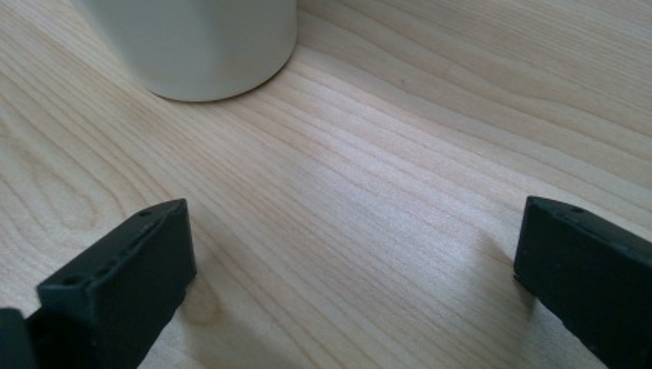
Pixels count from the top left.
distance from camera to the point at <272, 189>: 0.107 m.
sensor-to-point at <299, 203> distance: 0.105 m.
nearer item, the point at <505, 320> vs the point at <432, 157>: The point at <505, 320>.
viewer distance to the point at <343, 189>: 0.107 m.
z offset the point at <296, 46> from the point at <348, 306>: 0.045 m.
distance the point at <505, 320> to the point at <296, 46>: 0.120 m.
